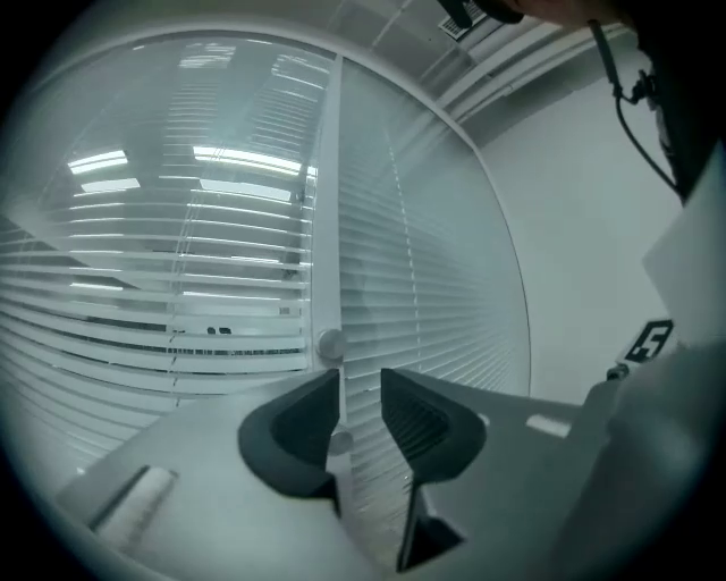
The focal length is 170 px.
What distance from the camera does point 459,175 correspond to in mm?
544

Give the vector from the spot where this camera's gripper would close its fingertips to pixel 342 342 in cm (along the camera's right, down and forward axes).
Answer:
(-2.9, 0.0, 5.7)

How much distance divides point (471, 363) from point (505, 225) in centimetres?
81.0

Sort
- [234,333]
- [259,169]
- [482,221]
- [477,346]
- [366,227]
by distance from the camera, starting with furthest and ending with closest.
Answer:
1. [482,221]
2. [477,346]
3. [366,227]
4. [259,169]
5. [234,333]

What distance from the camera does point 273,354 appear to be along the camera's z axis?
0.144m

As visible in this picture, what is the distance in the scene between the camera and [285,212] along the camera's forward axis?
0.181m

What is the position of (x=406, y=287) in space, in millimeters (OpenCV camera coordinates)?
(74, -2, 285)

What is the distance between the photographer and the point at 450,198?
449 millimetres

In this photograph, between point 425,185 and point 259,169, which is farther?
point 425,185

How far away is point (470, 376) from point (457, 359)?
77 mm

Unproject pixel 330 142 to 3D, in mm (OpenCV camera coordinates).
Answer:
(-55, -247, 233)

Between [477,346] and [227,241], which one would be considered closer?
[227,241]

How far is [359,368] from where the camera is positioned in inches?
8.12

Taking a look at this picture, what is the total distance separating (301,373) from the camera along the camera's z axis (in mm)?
151

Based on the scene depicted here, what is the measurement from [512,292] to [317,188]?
787 mm

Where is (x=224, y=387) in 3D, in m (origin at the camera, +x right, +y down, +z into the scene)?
(-0.122, 0.086, 0.113)

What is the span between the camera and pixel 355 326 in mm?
217

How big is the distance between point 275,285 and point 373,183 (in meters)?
0.263

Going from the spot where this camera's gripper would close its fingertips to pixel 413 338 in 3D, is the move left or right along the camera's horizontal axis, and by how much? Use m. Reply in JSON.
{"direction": "right", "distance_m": 0.075}

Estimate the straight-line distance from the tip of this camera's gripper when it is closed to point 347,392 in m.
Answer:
0.111

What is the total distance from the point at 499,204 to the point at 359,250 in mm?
1027

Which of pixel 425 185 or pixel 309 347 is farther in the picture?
pixel 425 185

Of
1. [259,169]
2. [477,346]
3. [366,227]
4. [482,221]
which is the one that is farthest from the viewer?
[482,221]

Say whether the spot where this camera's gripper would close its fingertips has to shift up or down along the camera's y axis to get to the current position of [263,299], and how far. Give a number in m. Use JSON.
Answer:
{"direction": "up", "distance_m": 0.044}

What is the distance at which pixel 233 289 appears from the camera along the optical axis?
0.455ft

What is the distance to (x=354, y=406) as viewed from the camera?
0.611 feet

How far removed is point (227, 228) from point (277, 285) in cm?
8.1
